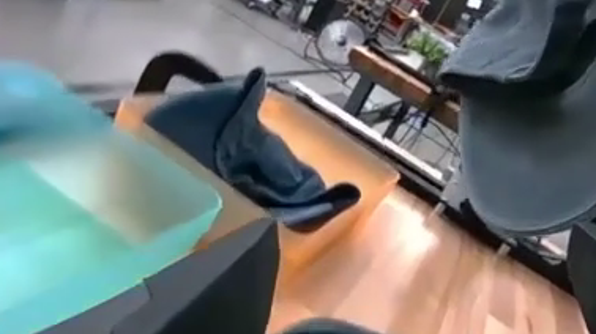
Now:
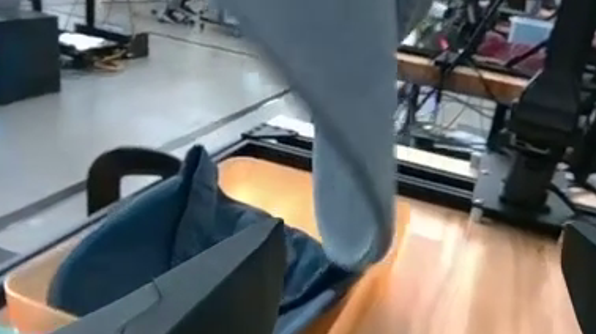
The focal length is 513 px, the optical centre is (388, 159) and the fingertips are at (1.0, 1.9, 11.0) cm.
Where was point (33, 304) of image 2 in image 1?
[135, 120]
